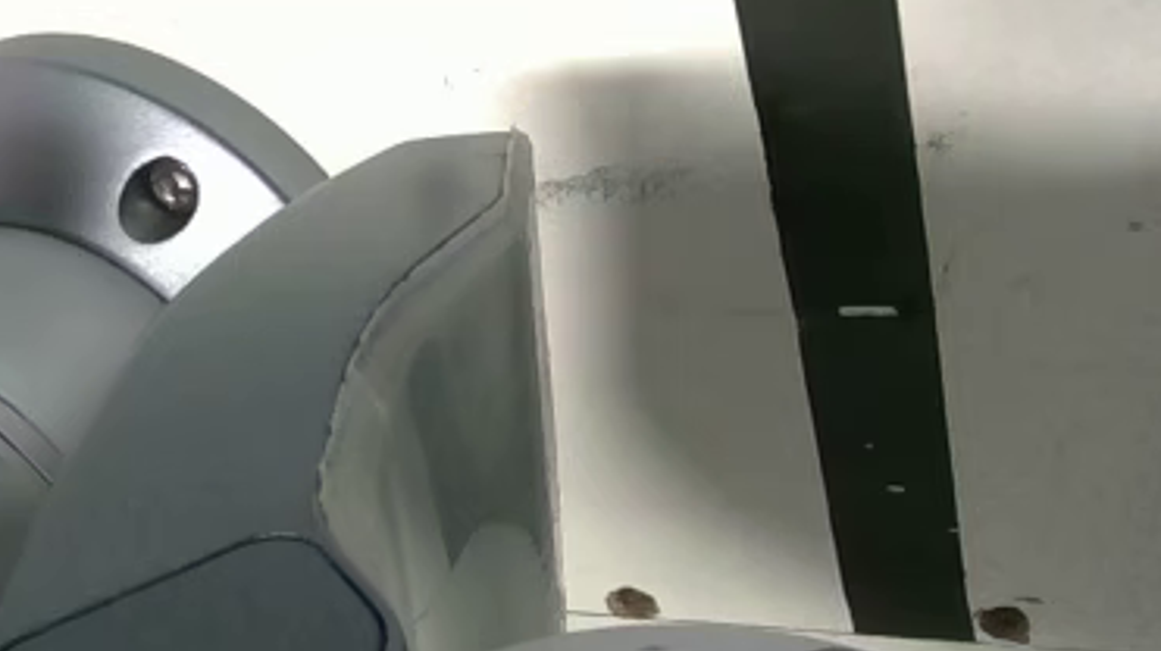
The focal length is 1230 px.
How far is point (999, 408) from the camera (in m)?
0.178
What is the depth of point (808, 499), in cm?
20.0
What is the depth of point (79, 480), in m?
0.081
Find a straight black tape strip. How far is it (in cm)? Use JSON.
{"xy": [827, 164], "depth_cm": 16.6}
